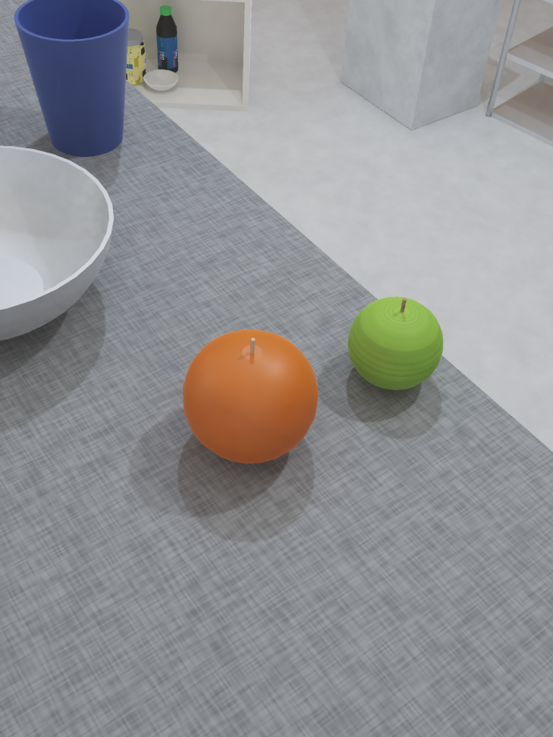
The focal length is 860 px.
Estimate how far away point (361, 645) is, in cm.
45.1
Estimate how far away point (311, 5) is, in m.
2.599
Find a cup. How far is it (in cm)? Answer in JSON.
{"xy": [78, 70], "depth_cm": 68.1}
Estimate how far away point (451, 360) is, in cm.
158.4
